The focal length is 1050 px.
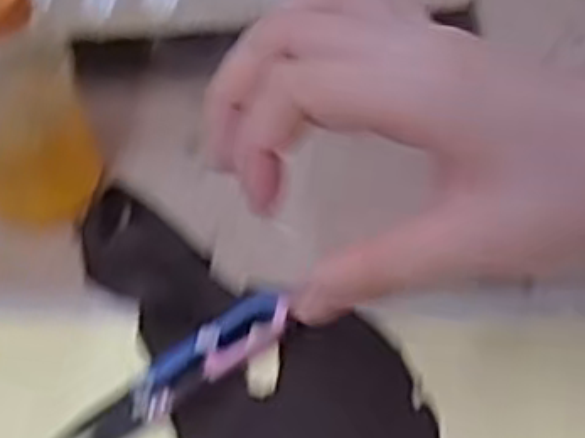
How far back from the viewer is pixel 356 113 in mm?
277

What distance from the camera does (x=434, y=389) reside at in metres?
0.382

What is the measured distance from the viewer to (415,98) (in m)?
0.279

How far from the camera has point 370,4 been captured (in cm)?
30.2

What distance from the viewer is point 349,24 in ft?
0.969

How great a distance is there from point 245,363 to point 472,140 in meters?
0.147

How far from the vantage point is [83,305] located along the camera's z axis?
418 millimetres

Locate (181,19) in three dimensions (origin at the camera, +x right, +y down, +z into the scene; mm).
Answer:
(-50, -91, 467)

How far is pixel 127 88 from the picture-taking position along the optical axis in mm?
485

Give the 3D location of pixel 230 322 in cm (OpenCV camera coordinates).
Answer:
(-2.3, 3.7, 39.6)

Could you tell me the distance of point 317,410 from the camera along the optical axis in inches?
14.94

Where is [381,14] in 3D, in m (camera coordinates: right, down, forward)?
(0.026, -0.060, 0.300)

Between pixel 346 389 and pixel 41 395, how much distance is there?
111mm

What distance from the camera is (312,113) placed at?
10.89 inches

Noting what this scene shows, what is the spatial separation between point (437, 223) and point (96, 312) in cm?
17.5

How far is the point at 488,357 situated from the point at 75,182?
0.183m
